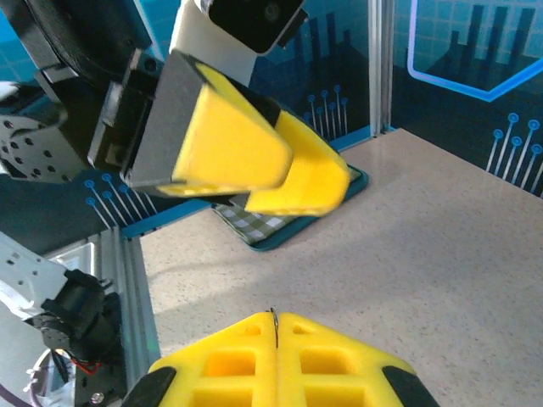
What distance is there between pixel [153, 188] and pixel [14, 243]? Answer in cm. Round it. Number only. 38
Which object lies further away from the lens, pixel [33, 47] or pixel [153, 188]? pixel [33, 47]
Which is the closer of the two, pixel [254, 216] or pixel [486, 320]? pixel [486, 320]
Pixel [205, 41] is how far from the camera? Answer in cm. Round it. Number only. 16
